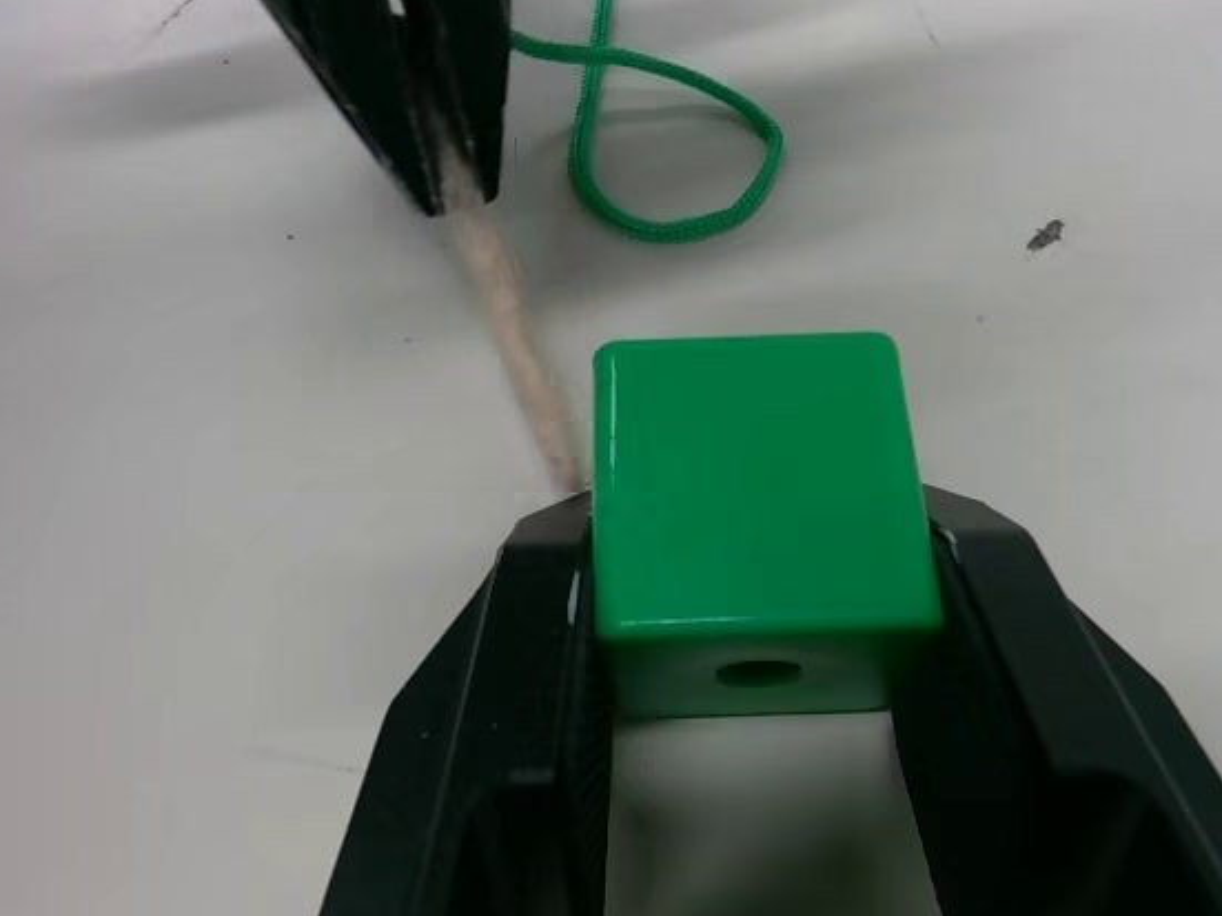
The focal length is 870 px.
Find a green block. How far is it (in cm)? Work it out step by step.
Location: (757, 491)
Endpoints: (595, 532), (927, 518)
Apparent span = sqrt((927 - 595)^2 + (532 - 518)^2) = 332 px
Actual span ≈ 2.6 cm
Depth = focal length * actual span / apparent span = 870 * 2.6 / 332 = 6.8 cm
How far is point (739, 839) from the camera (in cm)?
8.2
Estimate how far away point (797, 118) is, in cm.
13.3
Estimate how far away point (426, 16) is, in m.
0.091
